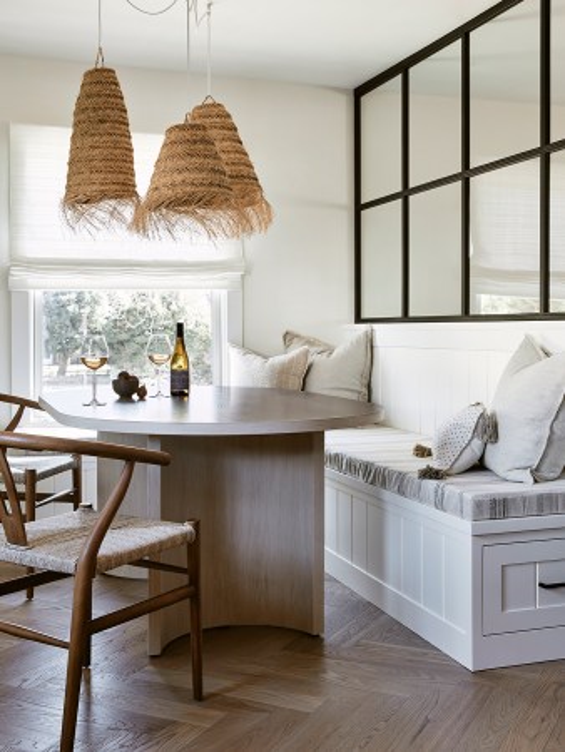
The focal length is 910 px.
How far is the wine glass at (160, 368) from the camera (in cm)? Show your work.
Edge pixels: (157, 331), (157, 397)
Real size: about 37.0 cm
Size in the image = 397 - 331 = 66 px
Depth = focal length * real size / size in the image = 910 * 37.0 / 66 = 510.2 cm
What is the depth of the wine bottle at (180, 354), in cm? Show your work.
Edge pixels: (180, 321), (180, 396)
Real size: about 30.0 cm
Size in the image = 396 - 321 = 75 px
Depth = focal length * real size / size in the image = 910 * 30.0 / 75 = 364.0 cm
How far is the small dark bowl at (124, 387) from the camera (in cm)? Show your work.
Edge pixels: (111, 385), (139, 385)
Real size: about 10.6 cm
Size in the image = 139 - 111 = 28 px
Depth = focal length * real size / size in the image = 910 * 10.6 / 28 = 344.5 cm
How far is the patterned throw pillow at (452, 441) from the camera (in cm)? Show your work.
Edge pixels: (482, 403), (427, 479)
Real size: about 31.9 cm
Size in the image = sqrt((482 - 427)^2 + (479 - 403)^2) = 94 px
Depth = focal length * real size / size in the image = 910 * 31.9 / 94 = 308.8 cm
